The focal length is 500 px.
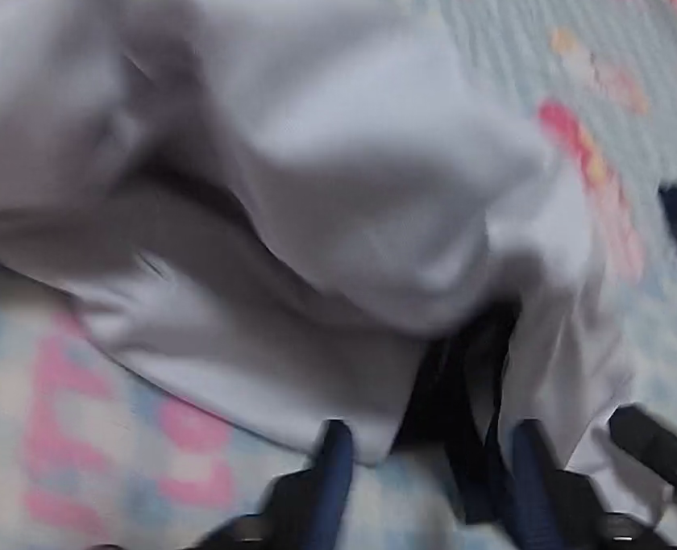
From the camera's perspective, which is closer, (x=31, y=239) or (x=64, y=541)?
(x=64, y=541)

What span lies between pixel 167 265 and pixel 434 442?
0.365ft

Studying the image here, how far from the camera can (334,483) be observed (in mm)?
93

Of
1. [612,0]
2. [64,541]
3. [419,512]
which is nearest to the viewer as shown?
[64,541]

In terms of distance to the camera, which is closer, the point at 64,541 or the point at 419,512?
the point at 64,541

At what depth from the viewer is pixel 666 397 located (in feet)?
0.752

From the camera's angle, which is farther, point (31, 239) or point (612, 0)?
point (612, 0)

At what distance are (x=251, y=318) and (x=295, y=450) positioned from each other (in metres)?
0.043

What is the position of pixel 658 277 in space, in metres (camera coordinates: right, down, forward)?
(0.230, -0.001, 0.305)

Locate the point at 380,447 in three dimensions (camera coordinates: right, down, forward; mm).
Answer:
(12, 55, 151)

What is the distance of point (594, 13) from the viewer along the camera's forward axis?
63.7cm

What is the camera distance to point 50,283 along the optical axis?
134 mm

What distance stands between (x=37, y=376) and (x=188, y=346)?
1.89 inches

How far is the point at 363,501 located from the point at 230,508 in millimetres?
45

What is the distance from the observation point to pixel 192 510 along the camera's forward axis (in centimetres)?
12.5

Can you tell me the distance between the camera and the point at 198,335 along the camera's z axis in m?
0.141

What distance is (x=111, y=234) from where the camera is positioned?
0.452 feet

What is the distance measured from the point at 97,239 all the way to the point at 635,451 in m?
0.205

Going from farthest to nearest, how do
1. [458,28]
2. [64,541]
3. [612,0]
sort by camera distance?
[612,0] → [458,28] → [64,541]

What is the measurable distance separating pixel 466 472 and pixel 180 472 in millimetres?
100

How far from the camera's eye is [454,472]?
0.167m

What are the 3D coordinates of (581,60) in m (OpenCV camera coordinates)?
(0.293, -0.278, 0.528)

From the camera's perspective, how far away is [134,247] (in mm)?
139
